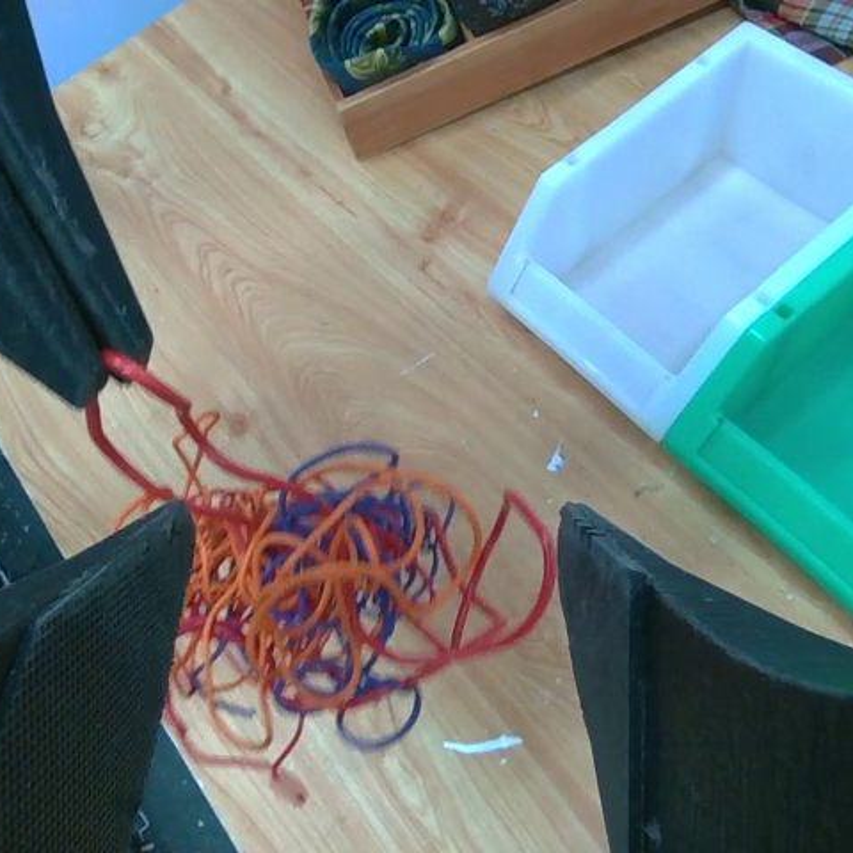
| the white bin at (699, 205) offset left or right of the jaws | right 0.17 metres |
| depth at the white bin | 0.43 metres |
| end effector approach distance the wooden tray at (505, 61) | 0.38 metres |
| the wooden tray lateral displacement from the fingertips | right 0.06 metres |
